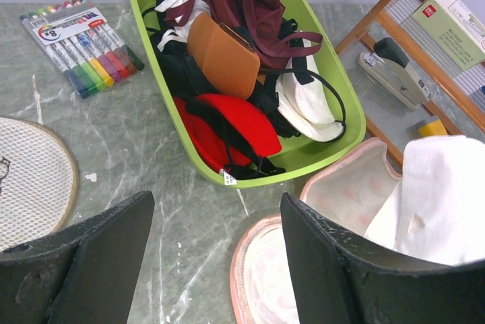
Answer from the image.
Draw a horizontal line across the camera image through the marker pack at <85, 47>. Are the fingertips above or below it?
below
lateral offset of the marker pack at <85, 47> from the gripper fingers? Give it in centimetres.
19 cm left
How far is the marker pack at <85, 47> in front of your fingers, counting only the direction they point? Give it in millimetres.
approx. 292 mm
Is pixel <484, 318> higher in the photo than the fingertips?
no
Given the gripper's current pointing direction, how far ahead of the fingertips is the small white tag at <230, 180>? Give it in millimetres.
approx. 107 mm
